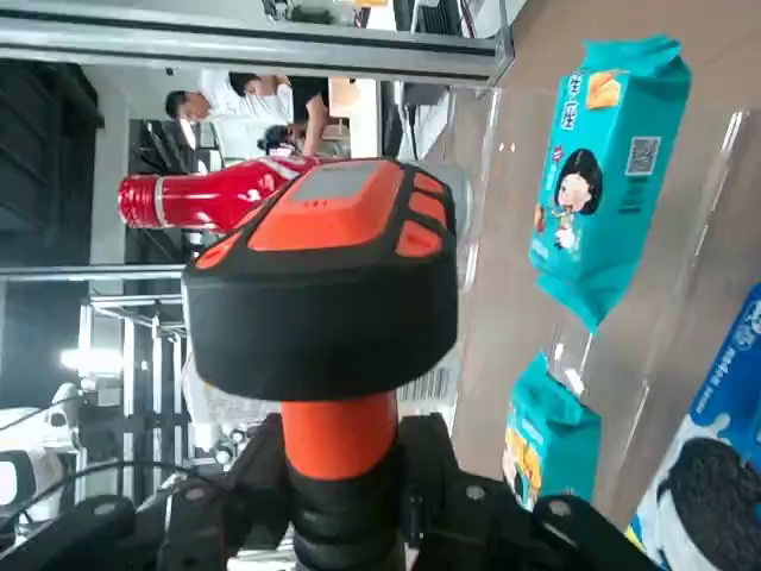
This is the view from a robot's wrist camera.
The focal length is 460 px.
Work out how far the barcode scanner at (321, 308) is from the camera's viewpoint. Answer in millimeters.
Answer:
Approximately 76 millimeters
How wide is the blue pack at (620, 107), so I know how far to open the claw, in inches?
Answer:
Approximately 2.0 inches
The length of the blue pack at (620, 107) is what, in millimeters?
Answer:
Approximately 115 millimeters
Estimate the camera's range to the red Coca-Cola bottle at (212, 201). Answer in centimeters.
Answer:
Approximately 24.2 centimeters
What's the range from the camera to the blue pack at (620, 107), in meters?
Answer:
Approximately 0.175 meters
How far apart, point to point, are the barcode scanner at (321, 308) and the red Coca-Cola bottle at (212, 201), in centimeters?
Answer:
Approximately 19.1 centimeters
